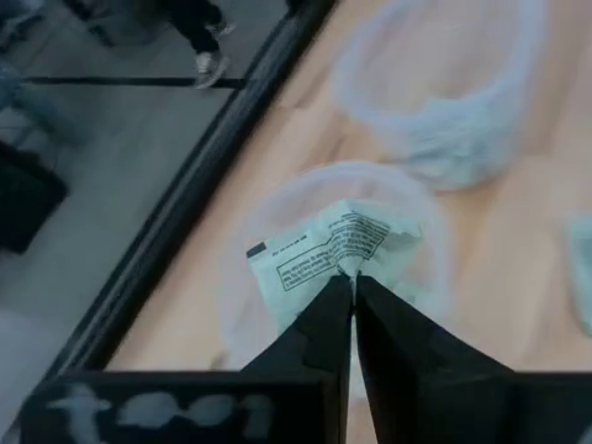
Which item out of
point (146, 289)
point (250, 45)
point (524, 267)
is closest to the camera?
point (524, 267)

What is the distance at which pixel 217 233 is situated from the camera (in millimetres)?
338

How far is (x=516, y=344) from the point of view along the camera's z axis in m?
0.190

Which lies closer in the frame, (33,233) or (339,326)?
(339,326)

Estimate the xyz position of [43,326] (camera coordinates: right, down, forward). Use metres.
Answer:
(-1.175, 0.487, 1.918)

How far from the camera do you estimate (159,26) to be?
9.909 feet

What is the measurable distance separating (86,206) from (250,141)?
7.124ft

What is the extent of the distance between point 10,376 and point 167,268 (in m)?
2.031

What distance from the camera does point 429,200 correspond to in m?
0.253

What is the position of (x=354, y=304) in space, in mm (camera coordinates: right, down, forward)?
(14, 19, 93)

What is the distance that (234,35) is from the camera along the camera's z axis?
2.386 meters

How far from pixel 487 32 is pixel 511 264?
0.638 feet

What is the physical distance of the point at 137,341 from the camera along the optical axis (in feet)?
1.055

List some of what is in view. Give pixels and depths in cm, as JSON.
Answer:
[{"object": "small crinkly green-and-white packet", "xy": [337, 247], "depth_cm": 11.5}]

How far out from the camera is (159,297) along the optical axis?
1.098 feet

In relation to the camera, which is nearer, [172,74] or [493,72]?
[493,72]

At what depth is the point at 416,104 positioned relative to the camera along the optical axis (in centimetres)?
29.9

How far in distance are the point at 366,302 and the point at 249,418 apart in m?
0.056
